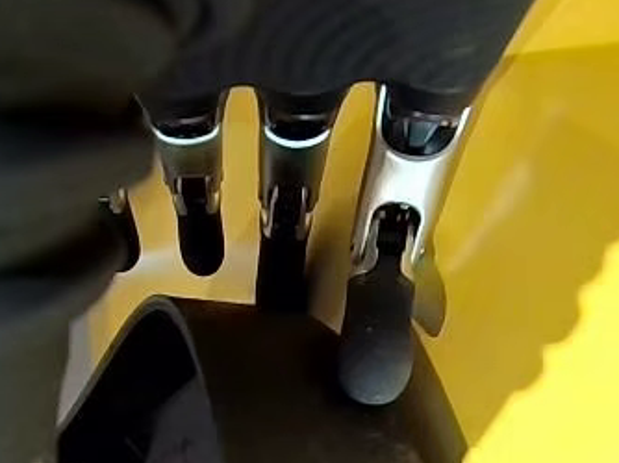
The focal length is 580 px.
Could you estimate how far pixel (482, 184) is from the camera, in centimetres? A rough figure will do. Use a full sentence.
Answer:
From the viewpoint of this photo, pixel (482, 184) is 14 cm away.
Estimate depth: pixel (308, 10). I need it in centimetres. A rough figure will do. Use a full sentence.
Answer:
From where the picture was taken, pixel (308, 10) is about 7 cm away.
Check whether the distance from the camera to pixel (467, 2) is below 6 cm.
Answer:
no
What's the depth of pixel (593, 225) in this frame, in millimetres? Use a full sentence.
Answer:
From where the picture was taken, pixel (593, 225) is about 123 mm away.
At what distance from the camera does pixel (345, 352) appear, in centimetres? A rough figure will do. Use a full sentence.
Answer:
The range from the camera to pixel (345, 352) is 12 cm.
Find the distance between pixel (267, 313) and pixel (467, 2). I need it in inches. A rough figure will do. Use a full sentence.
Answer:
The direct distance between pixel (267, 313) and pixel (467, 2) works out to 3 in.
